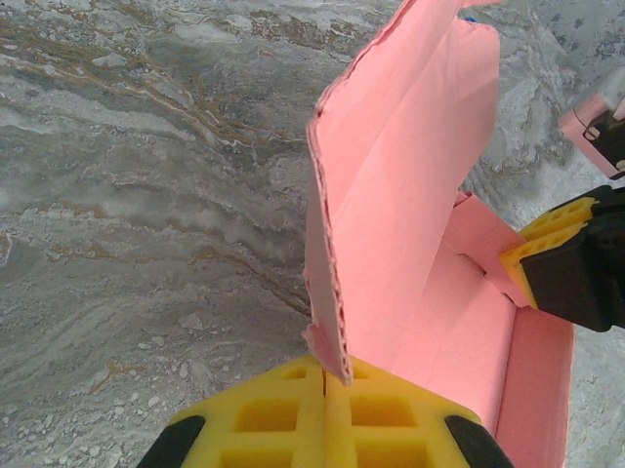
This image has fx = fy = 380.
(1) what is distance of point (589, 352) to the camera
Roughly is fine.
Solution: 12 in
(2) Tell me the distance from the camera to point (100, 271). Roughly is fine.
Solution: 6 in
(3) Point (21, 426) — depth? Roughly is fine.
Solution: 5 in
(4) How far is point (531, 259) away from point (100, 271)? Roughly is fine.
Solution: 9 in
(5) Point (521, 137) from point (589, 352), distance? Roughly is fine.
Solution: 8 in
(6) Estimate how far point (580, 310) lies from point (21, 426) in the physical scene. Roughly is fine.
Solution: 10 in
(7) what depth is point (521, 137) at
Roughly is fine.
Solution: 15 in
